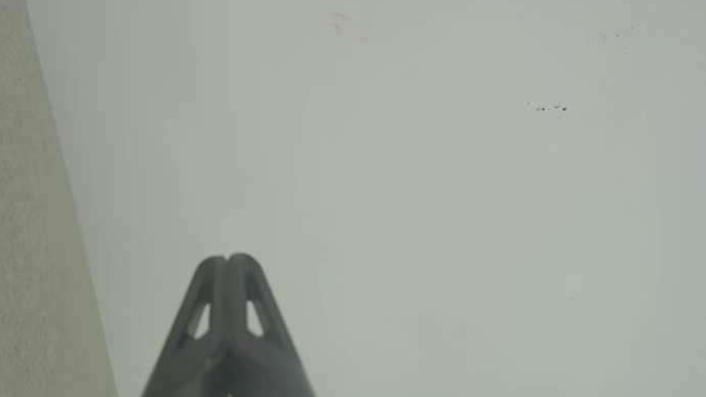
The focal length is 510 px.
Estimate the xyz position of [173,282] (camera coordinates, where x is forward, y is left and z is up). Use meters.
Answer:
(0.665, 0.248, -0.117)

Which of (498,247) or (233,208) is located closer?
(233,208)

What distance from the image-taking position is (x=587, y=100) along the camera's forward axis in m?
0.628

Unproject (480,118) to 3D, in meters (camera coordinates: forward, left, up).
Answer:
(0.623, -0.142, 0.090)

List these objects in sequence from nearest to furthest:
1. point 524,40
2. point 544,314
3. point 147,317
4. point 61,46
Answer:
point 61,46 → point 524,40 → point 147,317 → point 544,314

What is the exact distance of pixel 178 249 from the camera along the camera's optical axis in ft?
2.105

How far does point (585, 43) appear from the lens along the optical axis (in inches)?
23.42

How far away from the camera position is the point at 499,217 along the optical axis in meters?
0.695

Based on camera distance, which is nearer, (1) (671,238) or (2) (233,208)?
(2) (233,208)

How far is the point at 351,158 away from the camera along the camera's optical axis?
622 mm

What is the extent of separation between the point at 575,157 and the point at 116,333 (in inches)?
26.03

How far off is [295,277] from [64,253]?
0.394 m

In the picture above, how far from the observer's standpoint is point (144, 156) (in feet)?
1.863

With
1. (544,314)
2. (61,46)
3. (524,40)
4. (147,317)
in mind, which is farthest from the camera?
(544,314)

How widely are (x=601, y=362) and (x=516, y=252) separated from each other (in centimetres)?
29.0

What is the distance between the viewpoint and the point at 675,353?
0.874 meters

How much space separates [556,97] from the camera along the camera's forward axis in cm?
62.2

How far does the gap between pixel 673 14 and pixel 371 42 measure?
0.309 meters

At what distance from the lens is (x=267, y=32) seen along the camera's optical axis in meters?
0.531

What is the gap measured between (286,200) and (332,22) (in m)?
0.217

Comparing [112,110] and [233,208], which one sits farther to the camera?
[233,208]

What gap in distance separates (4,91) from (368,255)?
20.17 inches

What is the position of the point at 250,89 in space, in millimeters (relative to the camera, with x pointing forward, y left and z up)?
(557, 113, 121)
